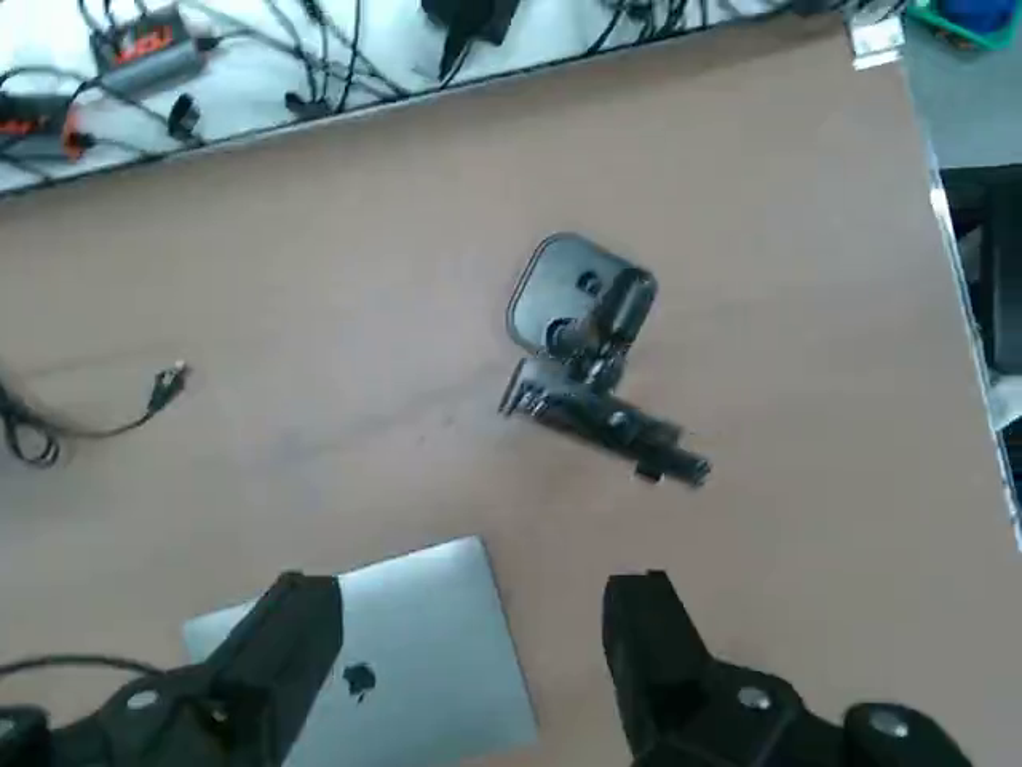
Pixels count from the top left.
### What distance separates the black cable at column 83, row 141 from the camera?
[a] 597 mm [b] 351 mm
[a]

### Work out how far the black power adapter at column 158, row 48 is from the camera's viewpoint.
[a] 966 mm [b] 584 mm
[b]

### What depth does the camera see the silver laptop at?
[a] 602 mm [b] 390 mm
[a]

